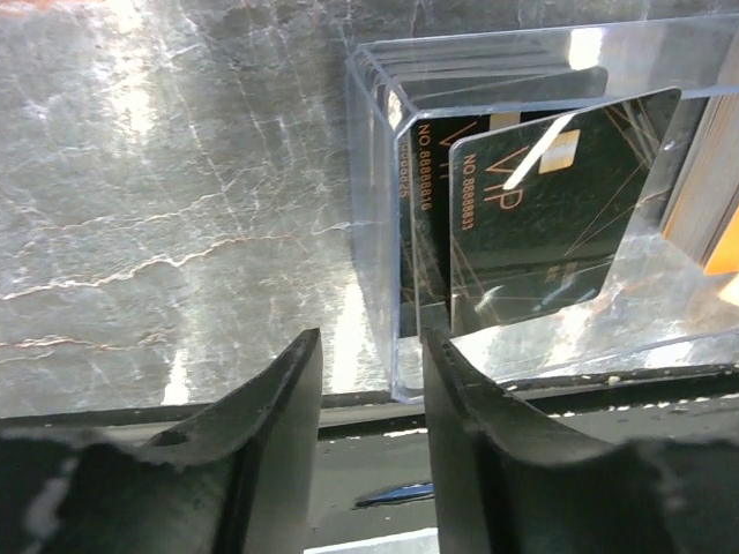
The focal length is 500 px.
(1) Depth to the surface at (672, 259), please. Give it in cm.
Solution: ~24.1 cm
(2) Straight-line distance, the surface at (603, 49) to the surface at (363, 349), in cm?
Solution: ~15.1 cm
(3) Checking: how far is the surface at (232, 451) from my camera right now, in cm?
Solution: ~6.4 cm
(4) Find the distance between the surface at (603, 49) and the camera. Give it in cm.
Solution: ~16.0 cm
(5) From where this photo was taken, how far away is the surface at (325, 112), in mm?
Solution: ~160 mm
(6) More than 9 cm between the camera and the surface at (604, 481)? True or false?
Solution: false
